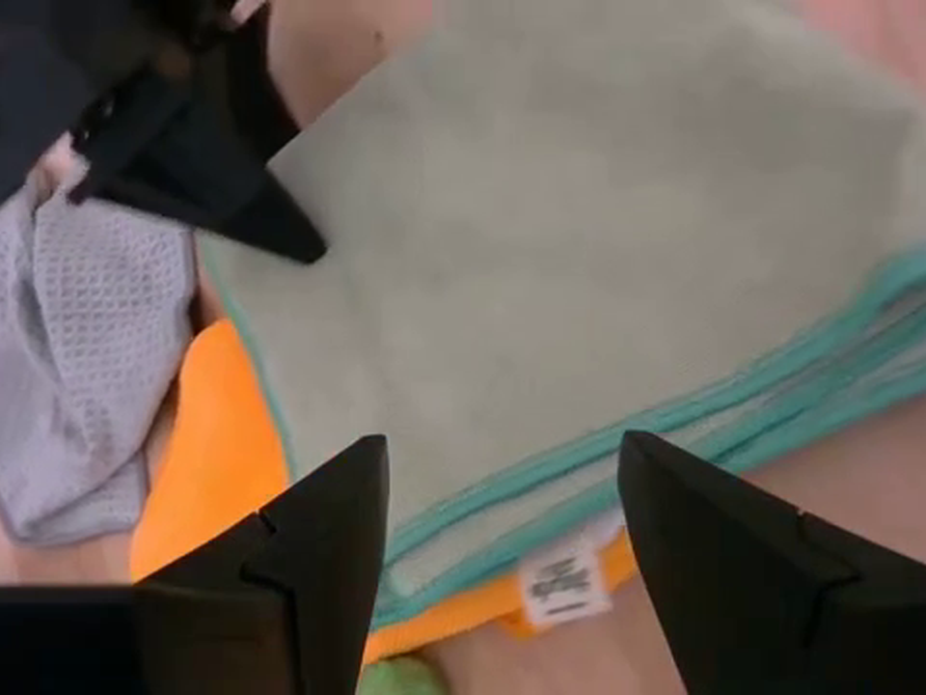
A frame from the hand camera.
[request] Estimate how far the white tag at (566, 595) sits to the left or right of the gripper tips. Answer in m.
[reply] Around 0.026 m to the right.
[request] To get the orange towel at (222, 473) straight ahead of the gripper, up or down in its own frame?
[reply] Move down.
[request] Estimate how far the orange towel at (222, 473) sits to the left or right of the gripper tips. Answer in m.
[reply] Around 0.104 m to the left.
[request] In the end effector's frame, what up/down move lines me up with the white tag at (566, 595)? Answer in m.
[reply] It's 0.078 m down.
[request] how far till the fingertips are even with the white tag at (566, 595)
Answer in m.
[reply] Approximately 0.053 m.
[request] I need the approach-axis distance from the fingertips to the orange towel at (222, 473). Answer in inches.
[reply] 5.2 in from the fingertips.
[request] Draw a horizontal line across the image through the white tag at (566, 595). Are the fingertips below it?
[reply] No.
